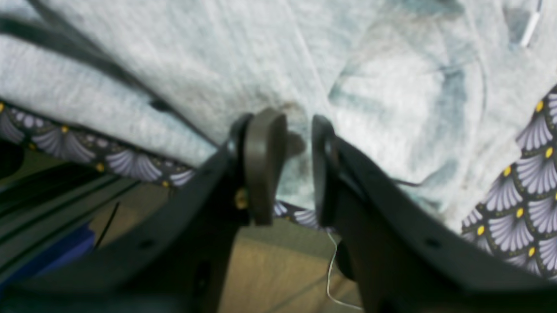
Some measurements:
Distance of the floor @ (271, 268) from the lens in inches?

About 40.9 in.

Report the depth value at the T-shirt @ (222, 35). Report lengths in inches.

About 4.0 in.

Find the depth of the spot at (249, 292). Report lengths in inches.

About 41.8 in.

